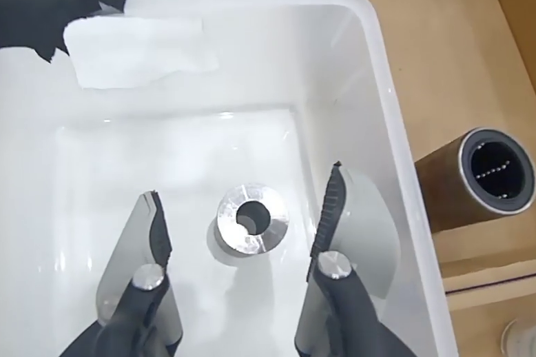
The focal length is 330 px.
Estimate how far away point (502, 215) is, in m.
0.170
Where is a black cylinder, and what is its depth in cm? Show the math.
Location: (495, 179)
Opposite edges: (466, 133), (488, 219)
Size in pixels = √((488 − 466)² + (219 − 133)²) = 89 px
Actual size ≈ 4.9 cm
Depth = focal length × actual size / size in pixels = 330 × 4.9 / 89 = 18.2 cm
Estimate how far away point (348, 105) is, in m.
0.176
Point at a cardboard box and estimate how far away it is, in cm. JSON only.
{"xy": [516, 23], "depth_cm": 28.4}
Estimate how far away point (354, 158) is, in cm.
17.5
